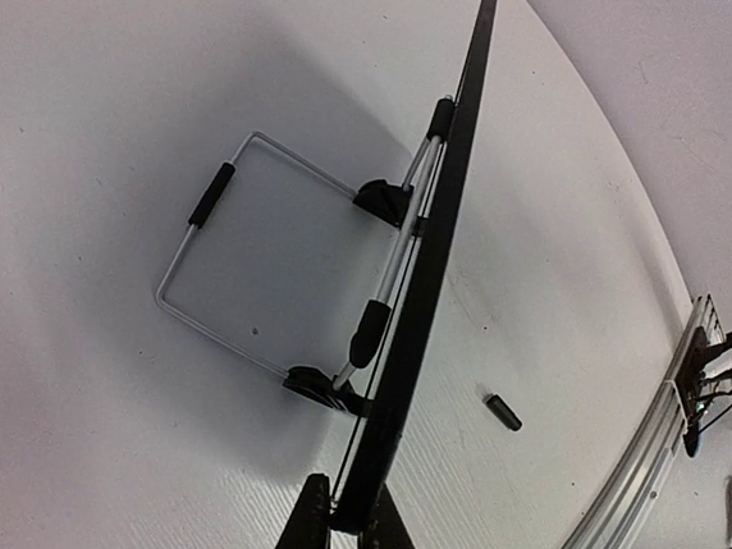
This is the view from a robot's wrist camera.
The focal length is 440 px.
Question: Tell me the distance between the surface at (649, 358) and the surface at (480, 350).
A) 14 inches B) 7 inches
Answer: A

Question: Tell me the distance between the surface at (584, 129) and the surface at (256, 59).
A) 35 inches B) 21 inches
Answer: B

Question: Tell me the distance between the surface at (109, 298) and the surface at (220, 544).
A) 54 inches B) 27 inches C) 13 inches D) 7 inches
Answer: D

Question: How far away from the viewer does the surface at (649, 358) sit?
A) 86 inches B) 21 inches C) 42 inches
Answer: B

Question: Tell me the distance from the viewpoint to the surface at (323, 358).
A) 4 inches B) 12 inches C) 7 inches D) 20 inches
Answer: B

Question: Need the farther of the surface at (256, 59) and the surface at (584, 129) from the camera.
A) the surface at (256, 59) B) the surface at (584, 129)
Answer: B

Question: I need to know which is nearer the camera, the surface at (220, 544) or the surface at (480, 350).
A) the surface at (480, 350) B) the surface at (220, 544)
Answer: B

